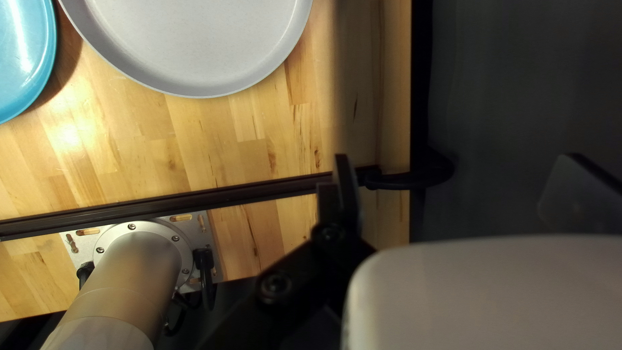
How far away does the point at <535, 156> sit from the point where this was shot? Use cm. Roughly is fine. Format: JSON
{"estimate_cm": 36}
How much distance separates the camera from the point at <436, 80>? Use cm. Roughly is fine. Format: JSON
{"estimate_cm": 49}
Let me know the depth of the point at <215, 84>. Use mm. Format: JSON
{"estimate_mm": 389}
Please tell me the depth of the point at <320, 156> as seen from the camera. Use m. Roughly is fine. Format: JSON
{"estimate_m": 0.45}
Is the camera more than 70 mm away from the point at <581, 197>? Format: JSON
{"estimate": true}
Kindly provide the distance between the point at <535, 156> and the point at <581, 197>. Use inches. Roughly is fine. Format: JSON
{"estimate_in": 11}
